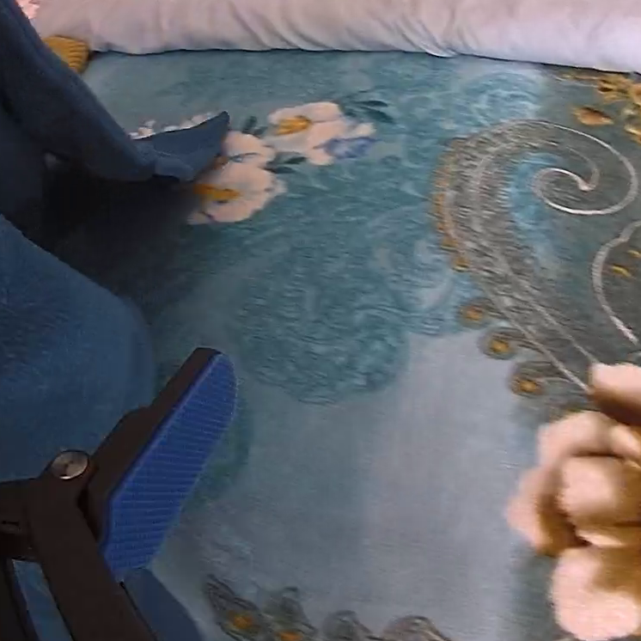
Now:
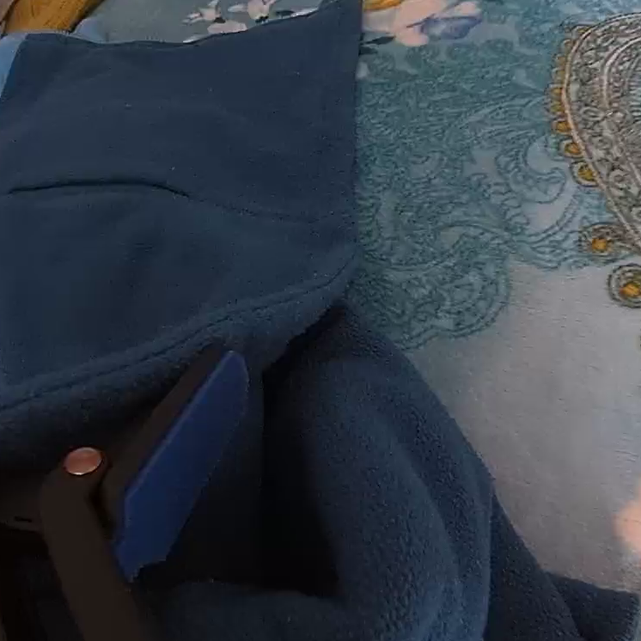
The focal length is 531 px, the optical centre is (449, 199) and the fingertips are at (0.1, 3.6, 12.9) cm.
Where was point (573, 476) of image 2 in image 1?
[465, 482]
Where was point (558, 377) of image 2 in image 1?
[444, 413]
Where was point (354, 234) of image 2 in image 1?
[283, 319]
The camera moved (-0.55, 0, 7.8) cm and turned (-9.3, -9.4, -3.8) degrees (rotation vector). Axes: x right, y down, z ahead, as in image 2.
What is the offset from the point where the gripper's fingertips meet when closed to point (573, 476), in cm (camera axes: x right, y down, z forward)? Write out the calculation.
In image 1: (465, 482)
Lens distortion: large, but it has little effect on this depth
Without the rotation = (465, 482) rotated by (9.3, 9.4, 3.8) degrees = (534, 386)
Parallax in y = 386 - 476 = -90 px
Pixels from centre = 386 - 199 = 187 px
Depth = (focal length * move down - pixels from centre * move ahead) / parallax = (531 * 0 - 187 * 7.8) / (-90) = (0 - 1458.6) / (-90) = -1458.6 / (-90) = 16.2 cm
Right of the camera ≈ 4.3 cm
Down from the camera ≈ 9.6 cm
Offset = (right, down, depth) - fingertips = (4.3, 9.6, 16.2) - (0.1, 3.6, 12.9) = (4.2, 6.0, 3.3) cm
Would closing now pinch that exact spot? no
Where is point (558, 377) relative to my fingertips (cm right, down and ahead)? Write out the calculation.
In image 1: (444, 413)
Lens distortion: too large to triangulate
Depth by eye ≈ 19.6 cm
Right of the camera ≈ 4.2 cm
Down from the camera ≈ 6.9 cm
Offset = (right, down, depth) - fingertips = (4.2, 6.9, 19.6) - (0.1, 3.6, 12.9) = (4.1, 3.3, 6.7) cm
Would closing now pinch that exact spot? no
